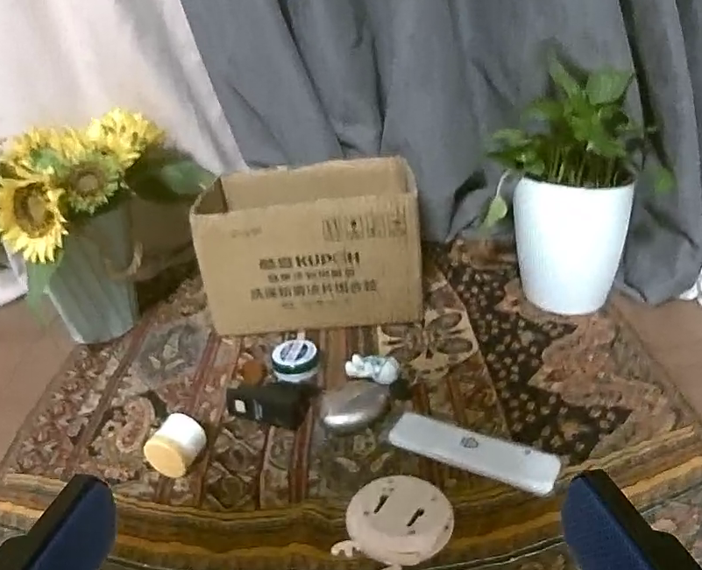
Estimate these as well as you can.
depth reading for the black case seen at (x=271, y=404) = 44.9 cm.
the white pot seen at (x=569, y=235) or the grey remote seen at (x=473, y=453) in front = The grey remote.
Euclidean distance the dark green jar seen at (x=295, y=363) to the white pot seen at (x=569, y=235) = 30.3 cm.
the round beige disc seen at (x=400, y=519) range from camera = 31.7 cm.
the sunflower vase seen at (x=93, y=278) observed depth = 56.5 cm.
